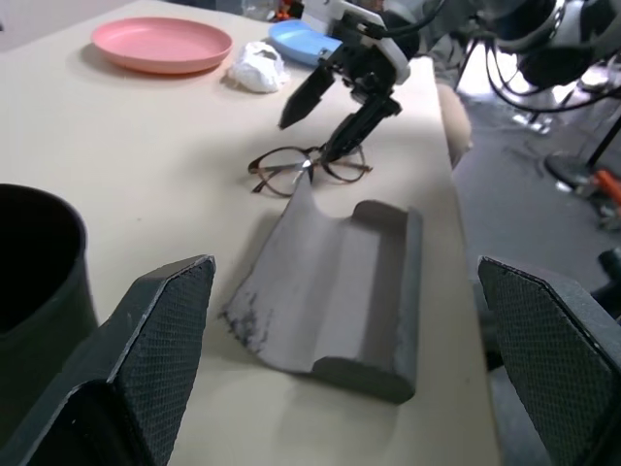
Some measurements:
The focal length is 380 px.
Work out how far pixel (119, 29) is from the camera's viewpoint.
1: 31.0 cm
2: 57.5 cm

2

What is the depth value of pixel (179, 180)?
1: 34.2 cm
2: 120.4 cm
3: 64.2 cm
4: 18.2 cm

1

Which is closer to the camera if you compare pixel (280, 47) and pixel (407, 403)?
1: pixel (280, 47)
2: pixel (407, 403)

2

In terms of distance to the camera, which is greater: pixel (356, 409) or pixel (55, 316)?
1: pixel (55, 316)
2: pixel (356, 409)

2

Checking: how far is pixel (354, 257) from my camera right now?
1: 29.6 cm
2: 6.9 cm
3: 14.3 cm

1

Please compute the straight-line distance between pixel (55, 316) and pixel (407, 403).
1: 60.2 cm
2: 9.9 cm
3: 33.0 cm
4: 18.1 cm

4

Please compute the straight-line distance between pixel (119, 29) and pixel (179, 180).
1: 39.2 cm
2: 76.5 cm

1

